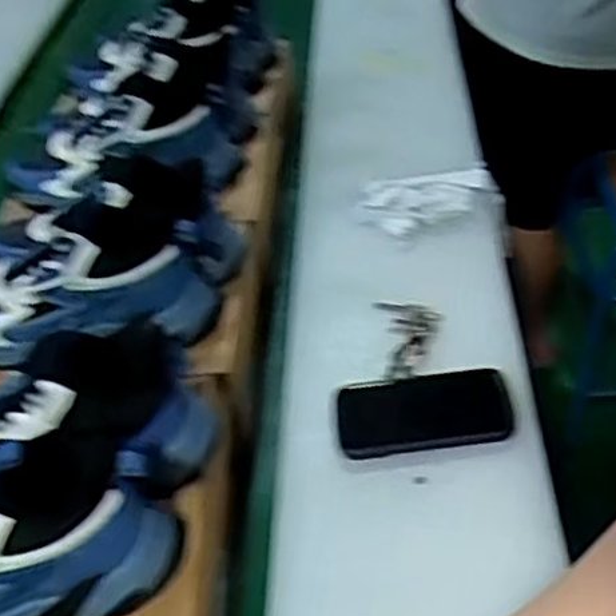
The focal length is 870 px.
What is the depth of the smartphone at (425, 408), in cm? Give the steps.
Edges: (335, 425), (511, 401)
Actual size across the view ≈ 16.9 cm
Size in pixels = √((511 − 335)² + (425 − 401)²) = 178 px
Distance from the camera = focal length × actual size / size in pixels = 870 × 16.9 / 178 = 82.6 cm
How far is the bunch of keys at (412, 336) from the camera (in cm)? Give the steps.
Edges: (407, 302), (407, 378)
Actual size across the view ≈ 8.1 cm
Size in pixels = 378 − 302 = 76 px
Distance from the camera = focal length × actual size / size in pixels = 870 × 8.1 / 76 = 92.7 cm
